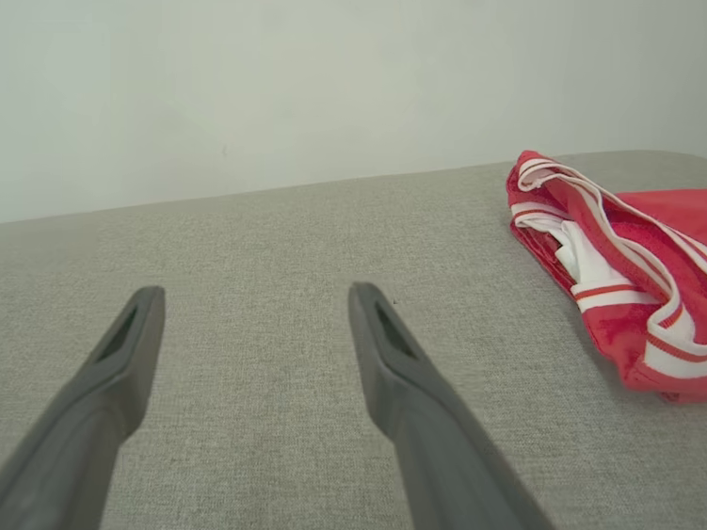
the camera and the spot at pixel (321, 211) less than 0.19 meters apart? No
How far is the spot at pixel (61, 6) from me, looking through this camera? 0.524 meters
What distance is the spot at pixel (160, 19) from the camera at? 0.543 meters
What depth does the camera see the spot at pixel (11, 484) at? 0.055 meters
